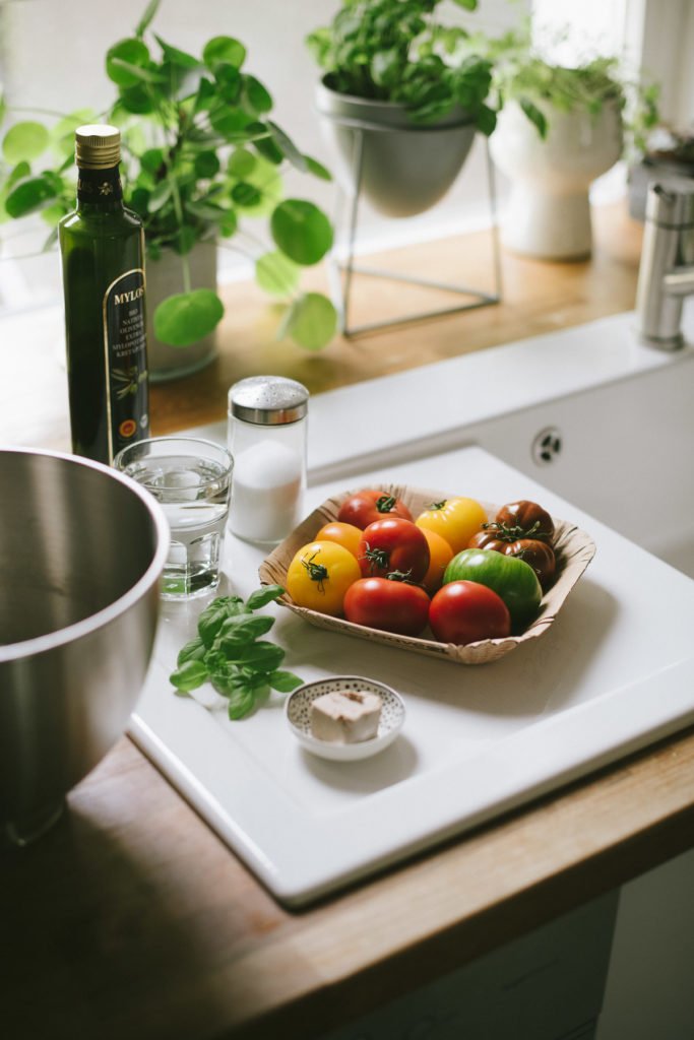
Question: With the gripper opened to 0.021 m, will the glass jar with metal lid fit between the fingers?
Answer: Nope

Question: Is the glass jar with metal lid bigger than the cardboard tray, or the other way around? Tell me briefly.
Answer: The cardboard tray is the bigger object.

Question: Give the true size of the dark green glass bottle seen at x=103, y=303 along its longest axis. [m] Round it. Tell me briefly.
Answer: Probably 0.2 m.

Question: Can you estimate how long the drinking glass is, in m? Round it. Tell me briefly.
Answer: I'd guess 0.1 m.

